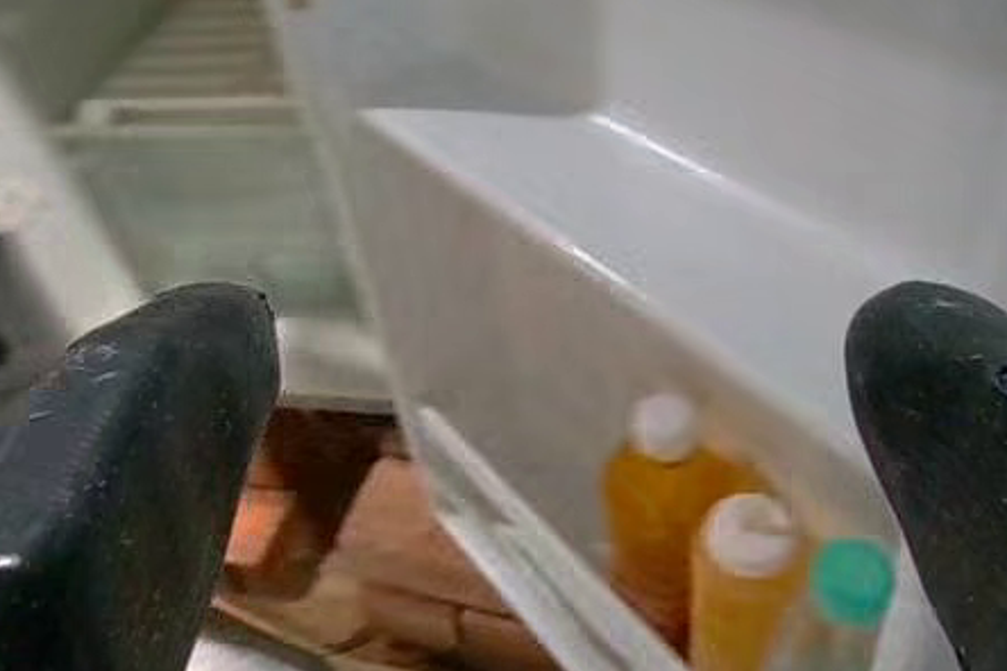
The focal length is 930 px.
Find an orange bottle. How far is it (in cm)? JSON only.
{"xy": [751, 547], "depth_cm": 41.9}
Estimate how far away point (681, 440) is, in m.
0.451
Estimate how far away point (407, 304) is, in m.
0.565
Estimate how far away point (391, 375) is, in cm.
61.4
